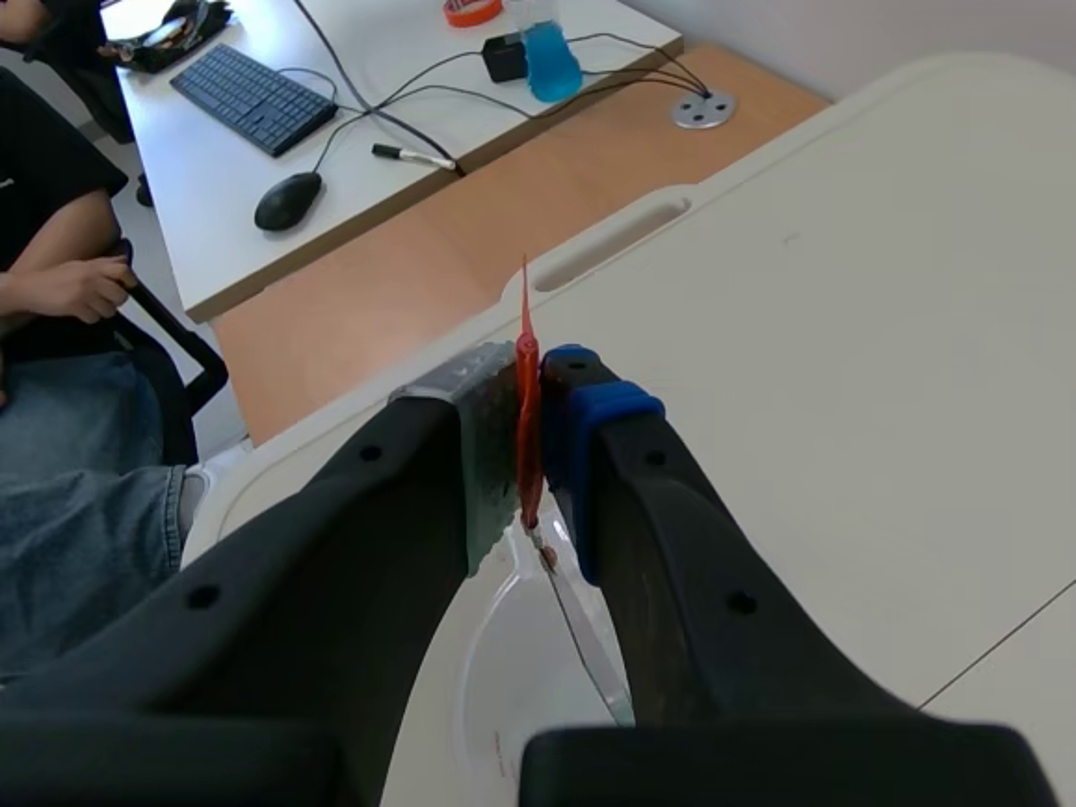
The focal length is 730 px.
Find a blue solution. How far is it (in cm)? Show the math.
Position in the image: (554, 73)
Edges: (539, 23), (561, 100)
Apparent size = sqrt((561 - 539)^2 + (100 - 23)^2) = 80 px
Physical size: about 9.6 cm
Distance from the camera = focal length * physical size / apparent size = 730 * 9.6 / 80 = 87.6 cm
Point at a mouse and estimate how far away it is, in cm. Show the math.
Position in the image: (283, 207)
Edges: (262, 228), (316, 174)
Apparent size = sqrt((316 - 262)^2 + (228 - 174)^2) = 76 px
Physical size: about 9.8 cm
Distance from the camera = focal length * physical size / apparent size = 730 * 9.8 / 76 = 94.1 cm
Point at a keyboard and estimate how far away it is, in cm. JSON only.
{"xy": [262, 105], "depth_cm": 108.7}
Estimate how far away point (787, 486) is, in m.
0.302
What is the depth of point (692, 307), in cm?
37.4
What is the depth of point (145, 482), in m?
0.910
